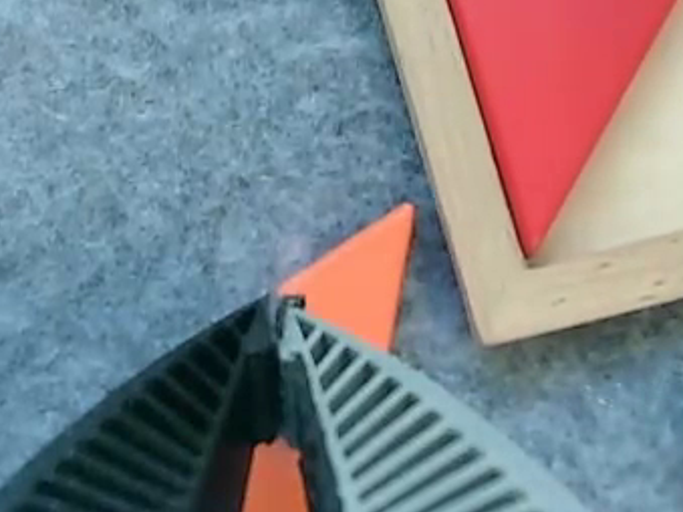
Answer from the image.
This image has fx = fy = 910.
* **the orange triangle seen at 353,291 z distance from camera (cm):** 13.7
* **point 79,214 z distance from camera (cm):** 14.6
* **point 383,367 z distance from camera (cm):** 11.0
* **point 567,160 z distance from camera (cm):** 13.4
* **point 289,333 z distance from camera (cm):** 12.0
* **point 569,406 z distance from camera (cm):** 14.0
